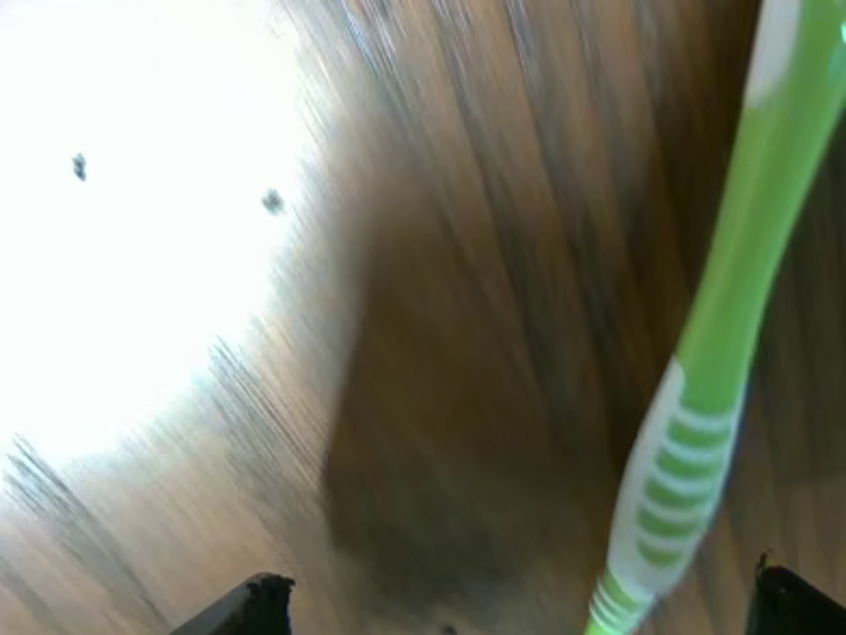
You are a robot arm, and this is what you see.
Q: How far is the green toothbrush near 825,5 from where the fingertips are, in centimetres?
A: 8.1 cm
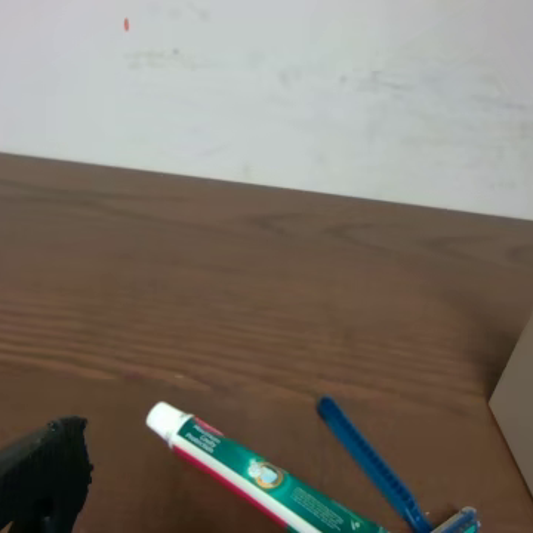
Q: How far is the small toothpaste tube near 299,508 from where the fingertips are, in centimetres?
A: 17.6 cm
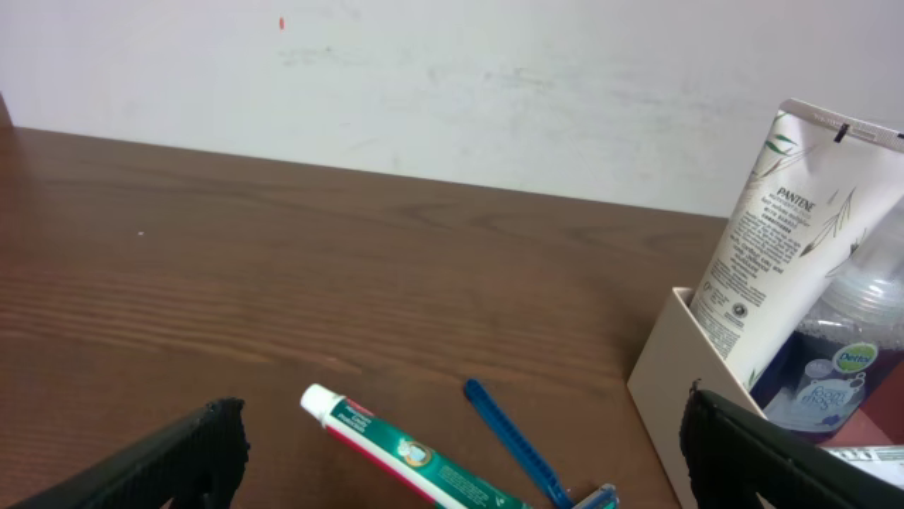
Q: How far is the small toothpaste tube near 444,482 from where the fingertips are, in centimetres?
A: 17.6 cm
